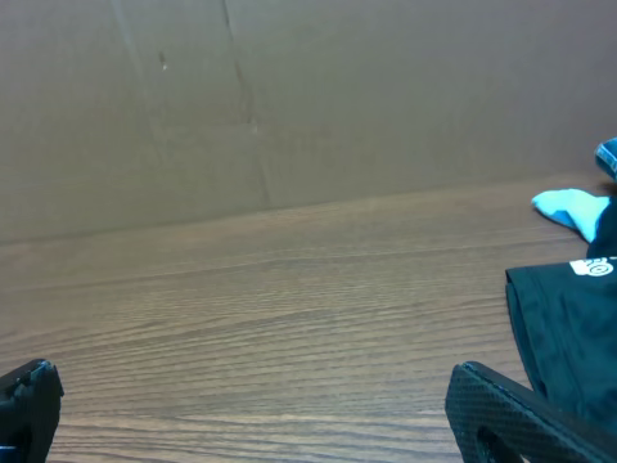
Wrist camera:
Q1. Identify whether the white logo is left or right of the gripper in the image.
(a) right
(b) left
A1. (a) right

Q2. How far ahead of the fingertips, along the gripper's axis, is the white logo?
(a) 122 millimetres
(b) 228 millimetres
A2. (b) 228 millimetres

